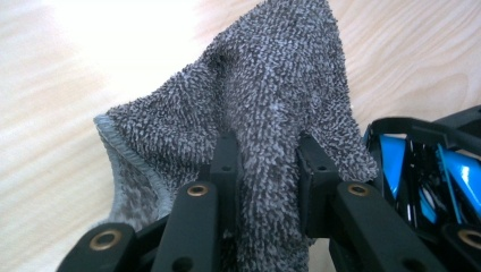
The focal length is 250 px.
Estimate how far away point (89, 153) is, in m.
0.139
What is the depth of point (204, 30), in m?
0.205
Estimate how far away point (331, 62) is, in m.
0.111
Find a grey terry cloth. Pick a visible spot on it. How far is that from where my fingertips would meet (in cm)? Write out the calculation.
Where the fingertips would meet: pixel (261, 152), depth: about 11.4 cm
Grey terry cloth: pixel (262, 90), depth: about 8.9 cm
Forward = object depth - fingertip depth = 8.9 - 11.4 = -2.5 cm
Right of the fingertips: about -0.2 cm
Down from the fingertips: about -2.4 cm
Straight-line distance = sqrt(forward^2 + right^2 + down^2) = sqrt((-2.5)^2 + (-0.2)^2 + (-2.4)^2) = 3.5 cm
